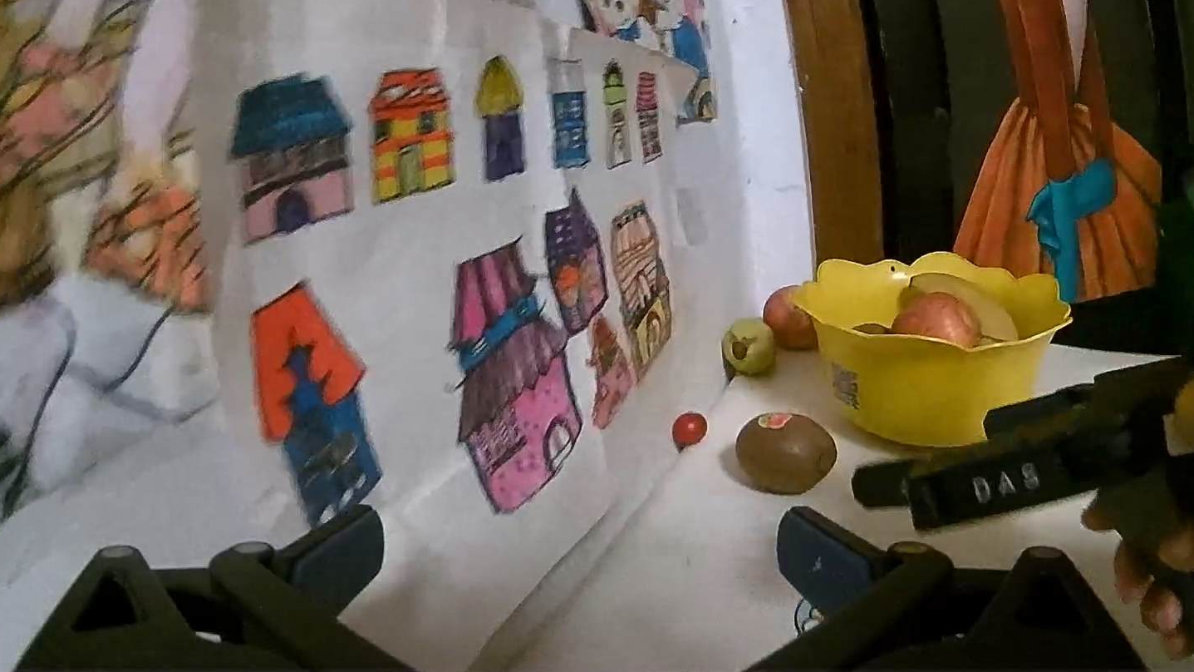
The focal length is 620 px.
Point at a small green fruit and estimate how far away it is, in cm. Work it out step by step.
Location: (748, 345)
Opposite edges: (749, 318), (749, 378)
Apparent span = 378 - 318 = 60 px
Physical span ~ 5.6 cm
Depth = focal length * physical span / apparent span = 620 * 5.6 / 60 = 57.9 cm
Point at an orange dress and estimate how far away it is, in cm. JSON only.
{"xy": [1064, 167], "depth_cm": 74.9}
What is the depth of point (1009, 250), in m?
0.796
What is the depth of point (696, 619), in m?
0.293
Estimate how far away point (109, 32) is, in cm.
10.9
